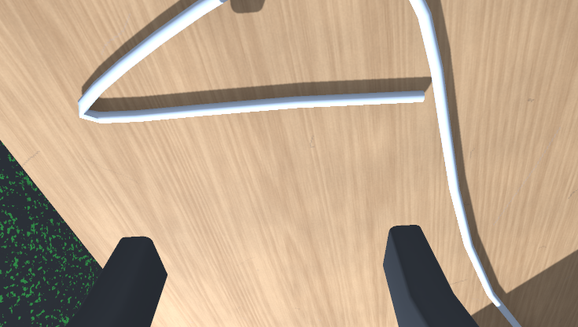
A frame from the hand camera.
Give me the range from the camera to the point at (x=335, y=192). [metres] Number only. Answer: 0.160
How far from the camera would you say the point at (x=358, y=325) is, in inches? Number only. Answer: 8.7
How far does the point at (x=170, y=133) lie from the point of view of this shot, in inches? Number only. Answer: 5.6
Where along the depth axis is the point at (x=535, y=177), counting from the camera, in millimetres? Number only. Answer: 156
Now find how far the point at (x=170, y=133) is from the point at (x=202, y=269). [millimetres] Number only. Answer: 83
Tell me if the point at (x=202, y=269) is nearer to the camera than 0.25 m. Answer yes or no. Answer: Yes.
